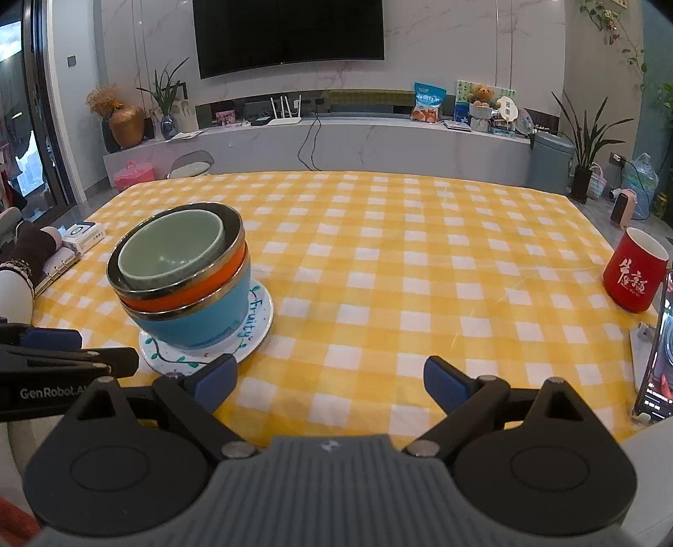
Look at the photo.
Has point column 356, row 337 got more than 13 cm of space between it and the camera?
yes
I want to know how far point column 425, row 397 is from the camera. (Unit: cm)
approximately 23.5 cm
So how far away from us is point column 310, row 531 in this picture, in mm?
approximately 37 mm
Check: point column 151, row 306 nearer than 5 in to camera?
no
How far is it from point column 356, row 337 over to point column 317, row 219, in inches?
approximately 9.2 in
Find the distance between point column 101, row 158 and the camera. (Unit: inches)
approximately 78.5 in
